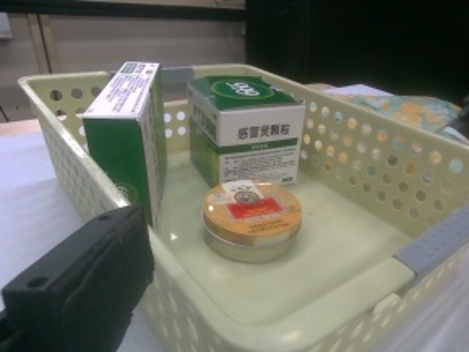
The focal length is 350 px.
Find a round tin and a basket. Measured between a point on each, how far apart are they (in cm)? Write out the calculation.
Round tin: pixel (252, 208), depth ≈ 24.7 cm
Basket: pixel (211, 310), depth ≈ 9.6 cm
Offset in the image plane ≈ 2.2 cm
Depth offset = 24.7 - 9.6 = 15.1 cm
Total distance = √(offset in the image plane² + depth offset²) = √(2.2² + 15.1²) = 15.3 cm
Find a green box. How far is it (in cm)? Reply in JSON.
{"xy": [247, 117], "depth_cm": 27.1}
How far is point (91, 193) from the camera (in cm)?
19.2
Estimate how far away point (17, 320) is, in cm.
5.6
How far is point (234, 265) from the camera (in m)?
0.232
